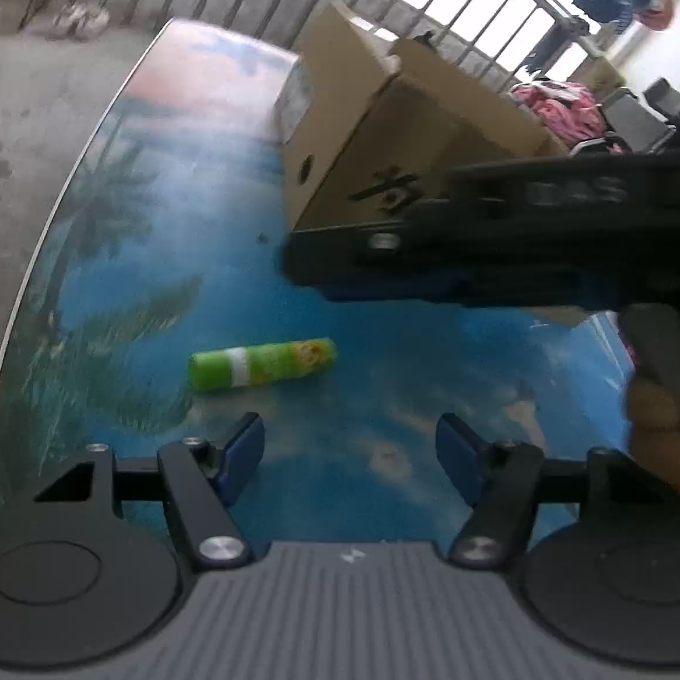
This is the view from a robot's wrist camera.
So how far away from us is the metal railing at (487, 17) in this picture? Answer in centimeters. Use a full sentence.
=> The distance from the camera to the metal railing at (487, 17) is 165.3 centimeters.
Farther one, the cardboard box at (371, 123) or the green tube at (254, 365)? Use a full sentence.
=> Comparing the green tube at (254, 365) and the cardboard box at (371, 123), the more distant object is the cardboard box.
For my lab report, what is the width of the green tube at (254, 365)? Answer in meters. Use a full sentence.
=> The green tube at (254, 365) is approximately 0.016 meters in width.
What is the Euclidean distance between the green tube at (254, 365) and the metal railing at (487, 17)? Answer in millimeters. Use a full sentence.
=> The Euclidean distance from the green tube at (254, 365) to the metal railing at (487, 17) measures 2196 millimeters.
